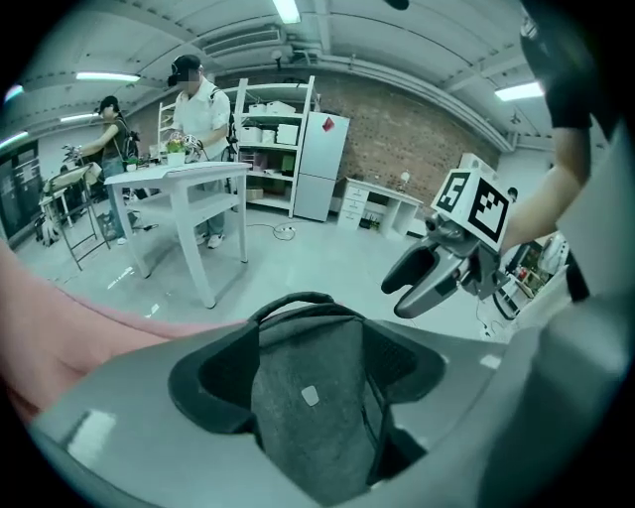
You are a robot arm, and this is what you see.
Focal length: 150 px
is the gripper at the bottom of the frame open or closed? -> It's open.
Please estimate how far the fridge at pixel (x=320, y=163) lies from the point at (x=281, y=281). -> 1.64 metres
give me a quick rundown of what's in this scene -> It's a fisheye view of a bright indoor workspace with a pale floor, a brick wall and strip lights on the ceiling. People are standing at tables on the left, with shelving and other furniture along the back wall. On the right, someone's arm is next to a second gripper with black-and-white markers on it.
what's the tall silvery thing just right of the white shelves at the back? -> a fridge
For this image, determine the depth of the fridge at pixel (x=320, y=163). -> 1.85 metres
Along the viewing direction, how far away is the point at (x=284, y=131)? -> 1.65 metres
